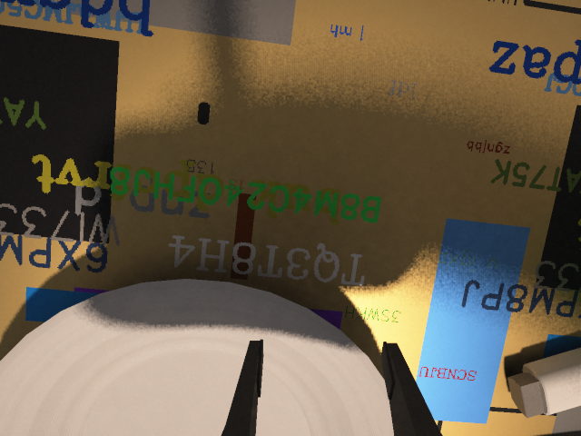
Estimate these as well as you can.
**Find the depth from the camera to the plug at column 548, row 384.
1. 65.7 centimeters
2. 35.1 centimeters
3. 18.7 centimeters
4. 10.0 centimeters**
3.

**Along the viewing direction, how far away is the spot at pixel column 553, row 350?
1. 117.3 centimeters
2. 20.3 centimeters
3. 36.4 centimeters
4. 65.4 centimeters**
2.

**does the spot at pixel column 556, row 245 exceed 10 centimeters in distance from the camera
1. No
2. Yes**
2.

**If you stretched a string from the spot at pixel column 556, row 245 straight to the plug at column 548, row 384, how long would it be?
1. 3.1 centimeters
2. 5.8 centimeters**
2.

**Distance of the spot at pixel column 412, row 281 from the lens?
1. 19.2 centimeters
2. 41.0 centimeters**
1.

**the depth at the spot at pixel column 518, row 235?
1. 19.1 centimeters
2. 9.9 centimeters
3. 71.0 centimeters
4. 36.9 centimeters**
1.

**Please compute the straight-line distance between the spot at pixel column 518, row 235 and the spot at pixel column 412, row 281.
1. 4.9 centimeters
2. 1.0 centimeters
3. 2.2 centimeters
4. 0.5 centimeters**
1.

